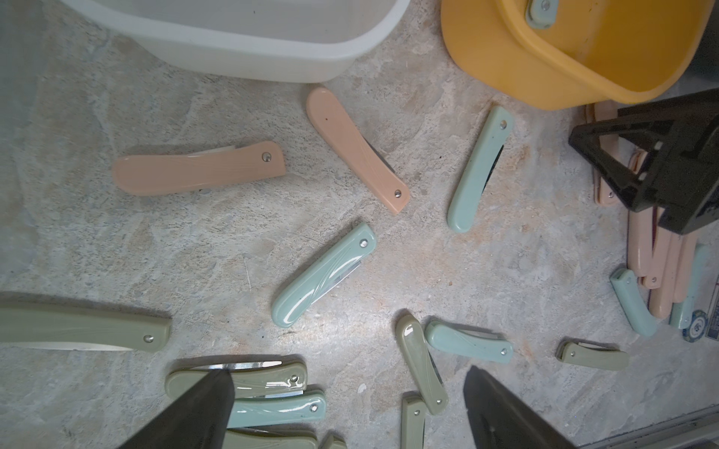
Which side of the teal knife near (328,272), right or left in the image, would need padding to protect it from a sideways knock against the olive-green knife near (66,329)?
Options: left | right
left
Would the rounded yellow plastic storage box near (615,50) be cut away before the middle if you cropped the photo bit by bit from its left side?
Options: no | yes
no
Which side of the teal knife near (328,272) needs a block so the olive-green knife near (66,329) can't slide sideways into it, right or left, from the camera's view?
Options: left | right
left
